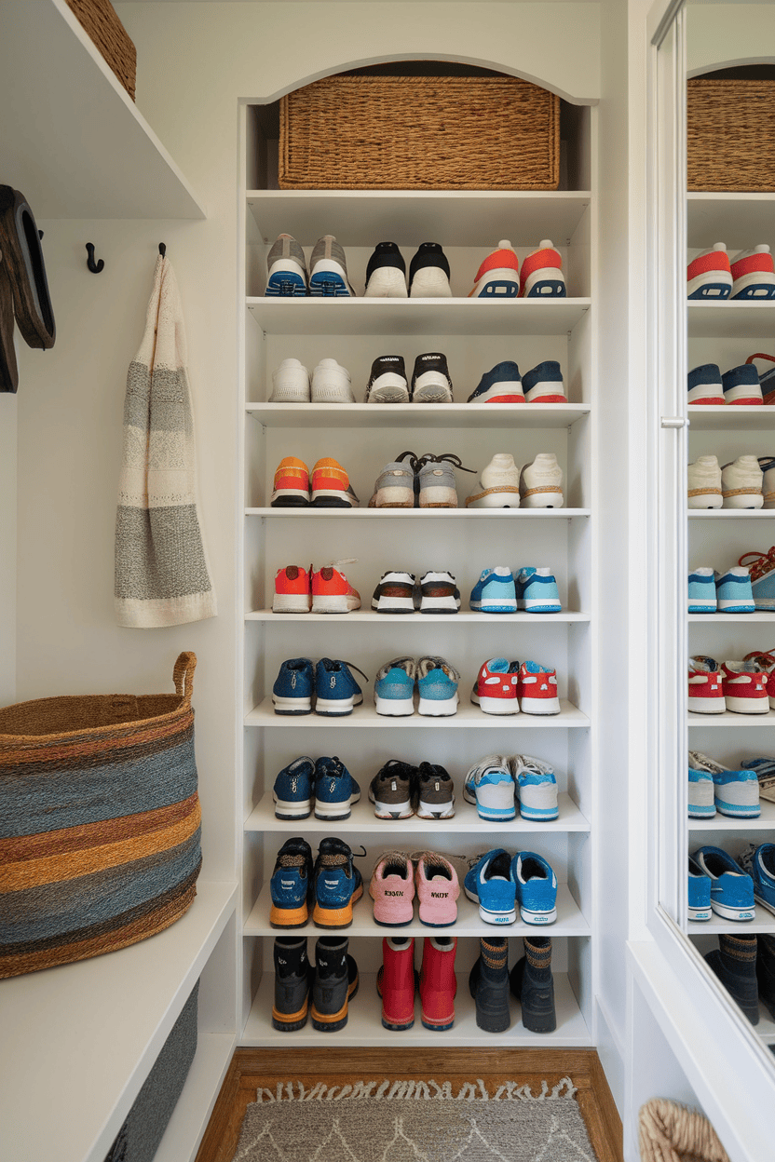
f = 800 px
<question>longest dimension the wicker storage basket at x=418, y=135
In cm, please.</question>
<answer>About 57.9cm</answer>
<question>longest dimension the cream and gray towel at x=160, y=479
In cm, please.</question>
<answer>About 73.7cm</answer>
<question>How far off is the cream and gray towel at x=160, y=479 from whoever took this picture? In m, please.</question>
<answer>About 1.590m</answer>
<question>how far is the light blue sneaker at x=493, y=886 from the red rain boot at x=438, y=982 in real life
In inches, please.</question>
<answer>About 9.0in</answer>
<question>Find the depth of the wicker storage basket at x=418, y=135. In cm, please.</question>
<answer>About 167.1cm</answer>
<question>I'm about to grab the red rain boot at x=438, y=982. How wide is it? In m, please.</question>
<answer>About 0.077m</answer>
